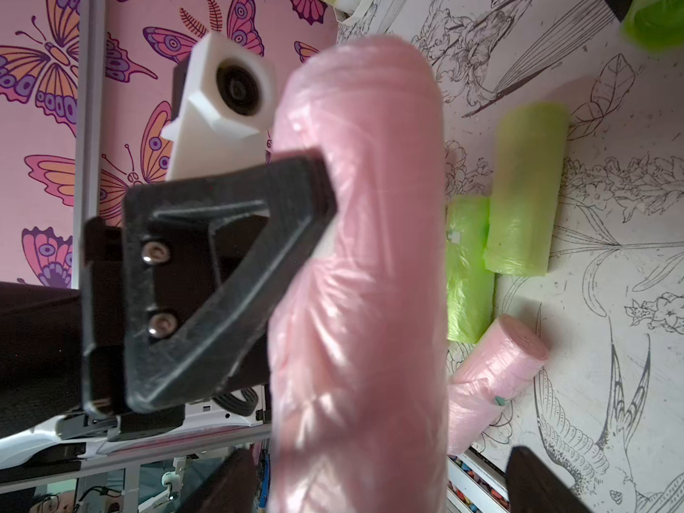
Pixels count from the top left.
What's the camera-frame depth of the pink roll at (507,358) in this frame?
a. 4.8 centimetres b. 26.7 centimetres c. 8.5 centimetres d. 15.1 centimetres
b. 26.7 centimetres
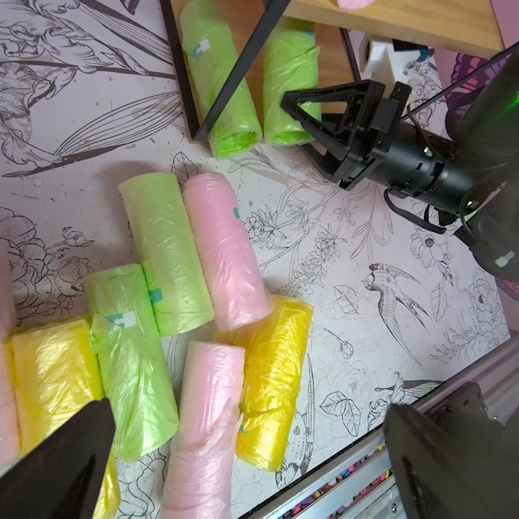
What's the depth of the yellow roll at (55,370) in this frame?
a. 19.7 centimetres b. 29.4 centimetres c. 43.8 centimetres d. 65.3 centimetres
a. 19.7 centimetres
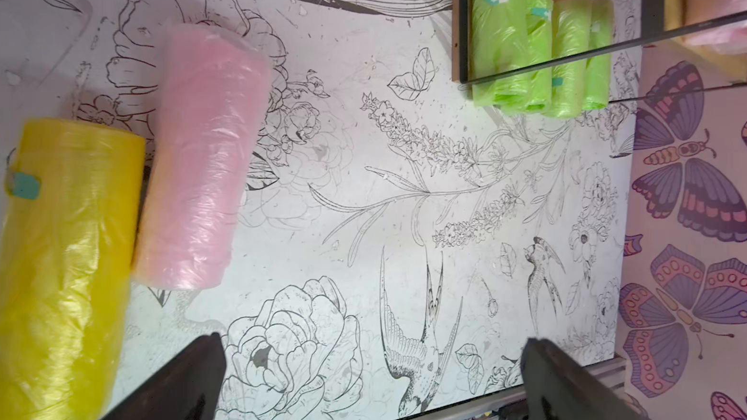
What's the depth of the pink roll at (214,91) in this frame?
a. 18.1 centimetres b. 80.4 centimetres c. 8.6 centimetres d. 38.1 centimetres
a. 18.1 centimetres
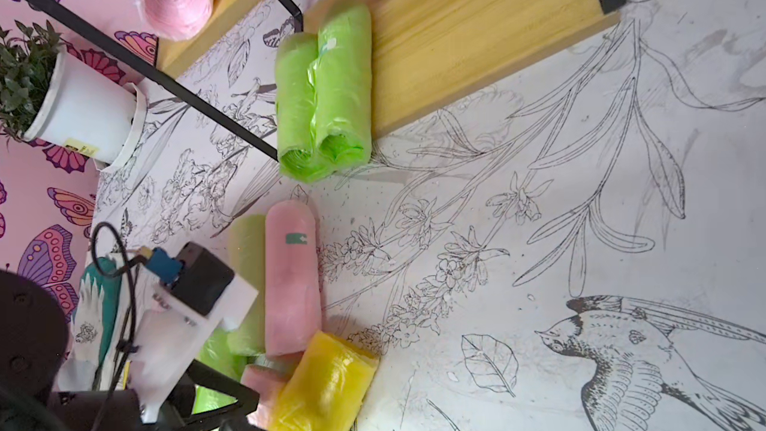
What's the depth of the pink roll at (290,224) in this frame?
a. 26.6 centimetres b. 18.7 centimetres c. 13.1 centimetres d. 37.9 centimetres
d. 37.9 centimetres
